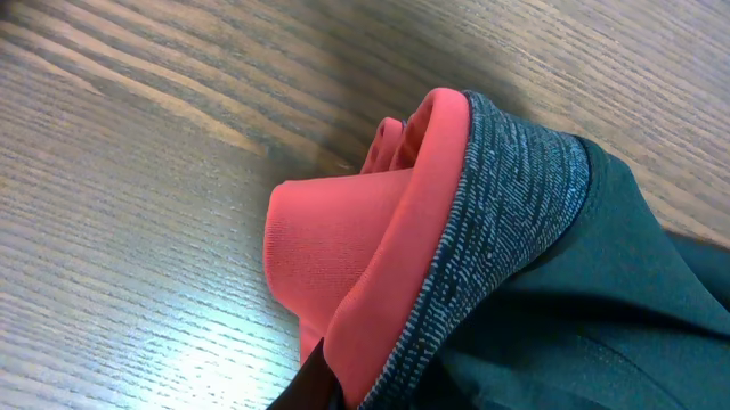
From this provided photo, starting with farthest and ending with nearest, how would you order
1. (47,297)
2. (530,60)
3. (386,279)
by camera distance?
(530,60) → (47,297) → (386,279)

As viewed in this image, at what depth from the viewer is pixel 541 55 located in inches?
8.12

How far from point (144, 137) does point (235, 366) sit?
0.109 m

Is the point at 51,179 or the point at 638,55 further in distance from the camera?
the point at 638,55

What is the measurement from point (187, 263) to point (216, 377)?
5.1 cm

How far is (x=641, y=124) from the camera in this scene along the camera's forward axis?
0.216 meters

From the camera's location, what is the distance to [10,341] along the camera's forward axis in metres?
0.147

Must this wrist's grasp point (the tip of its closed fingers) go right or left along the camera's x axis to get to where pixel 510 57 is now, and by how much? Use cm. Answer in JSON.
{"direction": "right", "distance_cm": 7.9}

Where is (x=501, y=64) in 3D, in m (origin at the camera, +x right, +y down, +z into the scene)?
(0.073, -0.077, 0.201)

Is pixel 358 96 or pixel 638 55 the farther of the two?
pixel 638 55

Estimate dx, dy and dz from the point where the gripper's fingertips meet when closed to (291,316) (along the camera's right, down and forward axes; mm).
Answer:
(-34, 17, 75)

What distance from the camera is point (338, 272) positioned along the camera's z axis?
0.293ft

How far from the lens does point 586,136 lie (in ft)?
0.681

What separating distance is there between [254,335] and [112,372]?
0.059 meters

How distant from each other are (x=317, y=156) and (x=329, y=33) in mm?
63

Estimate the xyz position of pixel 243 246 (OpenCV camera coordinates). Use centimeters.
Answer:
(-5.6, 1.9, 16.7)

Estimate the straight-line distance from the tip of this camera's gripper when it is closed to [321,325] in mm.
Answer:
11

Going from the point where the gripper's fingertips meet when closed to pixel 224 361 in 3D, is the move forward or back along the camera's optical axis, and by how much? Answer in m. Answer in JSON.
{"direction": "forward", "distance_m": 0.067}

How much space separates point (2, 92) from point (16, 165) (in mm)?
31

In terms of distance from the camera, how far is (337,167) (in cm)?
17.8

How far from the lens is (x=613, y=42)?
8.52 inches

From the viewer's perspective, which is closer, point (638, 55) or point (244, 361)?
point (244, 361)

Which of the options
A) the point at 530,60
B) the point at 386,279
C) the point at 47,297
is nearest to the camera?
the point at 386,279

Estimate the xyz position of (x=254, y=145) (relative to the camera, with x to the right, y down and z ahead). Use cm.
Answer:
(-5.2, -2.8, 17.2)

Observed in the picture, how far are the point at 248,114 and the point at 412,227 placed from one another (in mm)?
128

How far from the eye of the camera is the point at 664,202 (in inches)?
8.45

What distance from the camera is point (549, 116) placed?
0.204m
